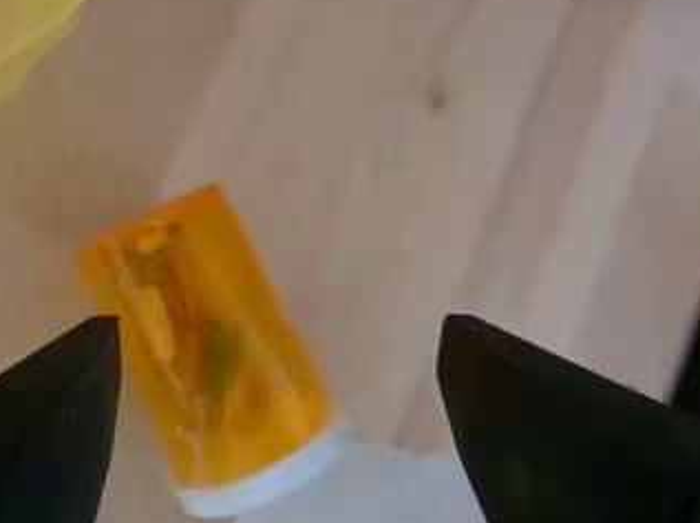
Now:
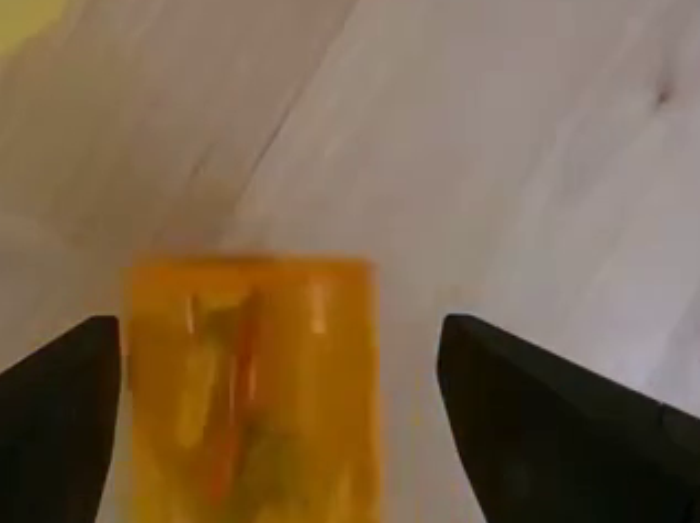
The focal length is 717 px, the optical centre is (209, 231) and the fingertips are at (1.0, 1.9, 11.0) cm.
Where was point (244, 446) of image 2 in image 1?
[202, 344]
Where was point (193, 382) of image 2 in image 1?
[151, 316]
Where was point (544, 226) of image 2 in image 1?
[365, 200]
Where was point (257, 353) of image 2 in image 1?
[182, 273]
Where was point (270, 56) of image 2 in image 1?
[166, 96]
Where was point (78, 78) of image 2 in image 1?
[32, 124]
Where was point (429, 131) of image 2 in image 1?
[280, 140]
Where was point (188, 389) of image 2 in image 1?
[150, 320]
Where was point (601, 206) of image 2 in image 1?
[403, 182]
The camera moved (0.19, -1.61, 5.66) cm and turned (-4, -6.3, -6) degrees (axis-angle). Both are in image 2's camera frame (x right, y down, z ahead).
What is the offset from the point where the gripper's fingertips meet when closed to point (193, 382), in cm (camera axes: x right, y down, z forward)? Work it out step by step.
Match in image 1: (151, 316)
Lens distortion: small
Corrected for the turn = (151, 316) rotated by (4, 6.3, 6) degrees = (224, 263)
Disparity in y = 263 − 382 = -119 px
Pixels from centre = 263 − 231 = 32 px
Depth = (focal length × move down − pixels from centre × move ahead) ÷ disparity = (717 × (-1.61) − 32 × 5.66) ÷ (-119) = (-1154.37 − 181.12) ÷ (-119) = -1335.49 ÷ (-119) = 11.2 cm
Right of the camera = (x − centre x) × depth ÷ focal length = (193 − 209) × 11.2 ÷ 717 = -0.2 cm
Down from the camera = (y − centre y) × depth ÷ focal length = (382 − 231) × 11.2 ÷ 717 = 2.4 cm
Offset = (right, down, depth) − fingertips = (-0.2, 2.4, 11.2) − (1.0, 1.9, 11.0) = (-1.2, 0.5, 0.2) cm
Between the fingers? yes
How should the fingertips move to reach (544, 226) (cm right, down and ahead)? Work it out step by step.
Match in image 1: (365, 200)
Lens distortion: small
Corrected for the turn = (365, 200) rotated by (4, 6.3, 6) degrees = (456, 169)
Disparity in x = 456 − 544 = -88 px
Pixels from centre = 456 − 209 = 247 px
Depth = (focal length × move right − pixels from centre × move ahead) ÷ disparity = (717 × 0.19 − 247 × 5.66) ÷ (-88) = (136.23 − 1398.02) ÷ (-88) = -1261.79 ÷ (-88) = 14.3 cm
Right of the camera = (x − centre x) × depth ÷ focal length = (544 − 209) × 14.3 ÷ 717 = 6.7 cm
Down from the camera = (y − centre y) × depth ÷ focal length = (226 − 231) × 14.3 ÷ 717 = -0.1 cm
Offset = (right, down, depth) − fingertips = (6.7, -0.1, 14.3) − (1.0, 1.9, 11.0) = (5.7, -2.0, 3.3) cm
Between the fingers? no
